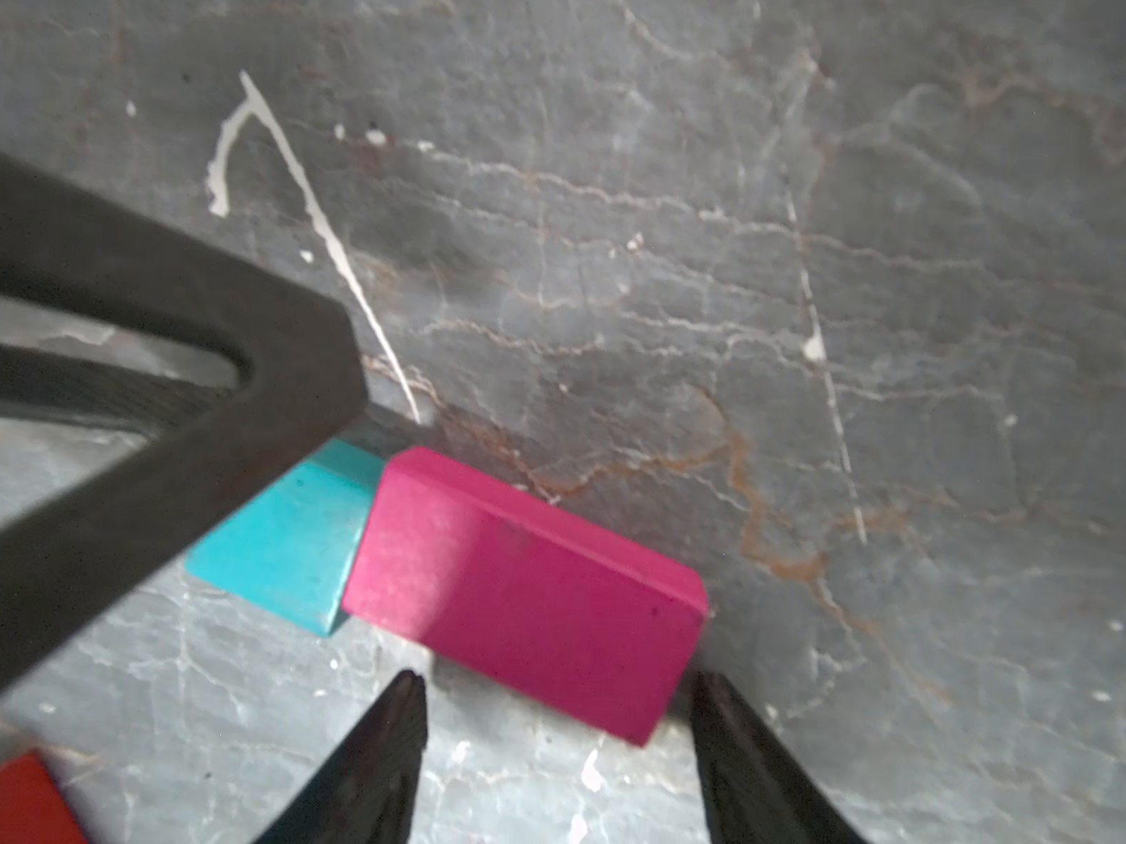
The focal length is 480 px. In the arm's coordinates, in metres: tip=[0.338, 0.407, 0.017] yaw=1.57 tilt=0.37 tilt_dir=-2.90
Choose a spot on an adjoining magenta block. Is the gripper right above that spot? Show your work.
Adjoining magenta block: pixel (521, 592)
Where the gripper would land: (572, 692)
Error right in the picture ≈ -0.008 m
Error up in the picture ≈ 0.025 m
Picture right, in the arm's axes = (cos(yaw), sin(yaw)) = (cos(1.57), sin(1.57)) = (0.001, 1.000)
Picture up, in the arm's axes = (-sin(yaw), cos(yaw)) = (-1.000, 0.001)
Move = error right × picture right + error up × picture up = -0.008 × (0.001, 1.000) + 0.025 × (-1.000, 0.001) = (-0.025, -0.008) m
Goal = tip + move = (0.338, 0.407) + (-0.025, -0.008) = (0.313, 0.399) m
Distance to move = √((-0.025)² + (-0.008)²) = 0.026 m
Lined up (within 0.02 m)? 0.026 ≥ 0.02, so no
